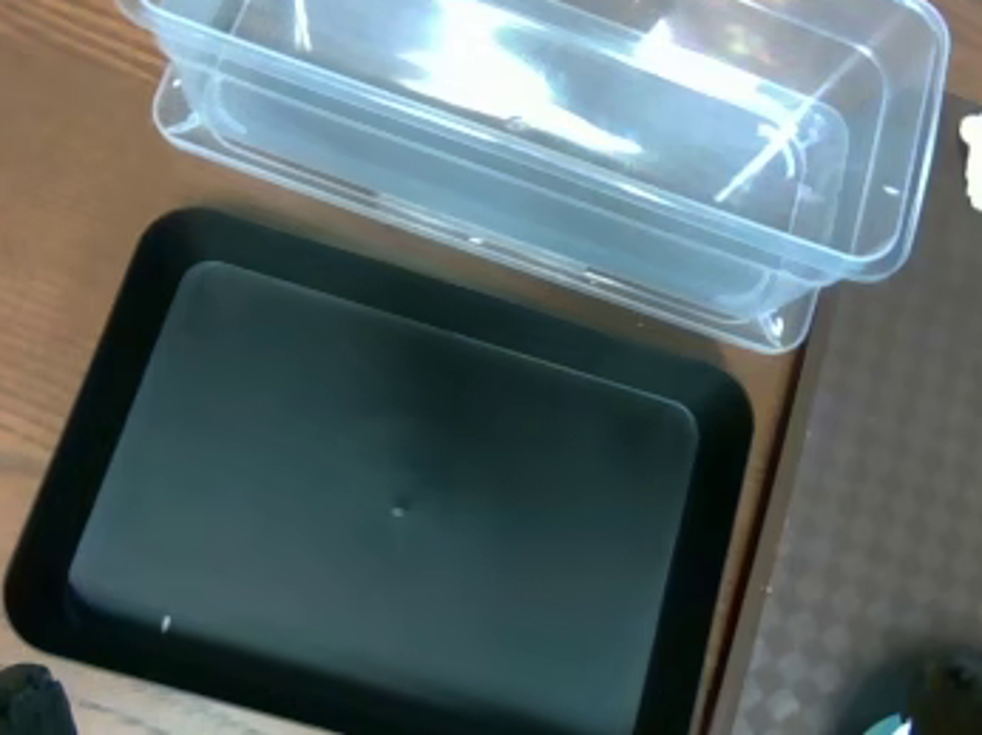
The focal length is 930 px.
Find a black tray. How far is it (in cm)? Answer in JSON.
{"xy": [384, 512], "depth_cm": 39.9}
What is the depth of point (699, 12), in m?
0.424
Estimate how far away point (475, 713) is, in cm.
38.5
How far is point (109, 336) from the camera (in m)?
0.385
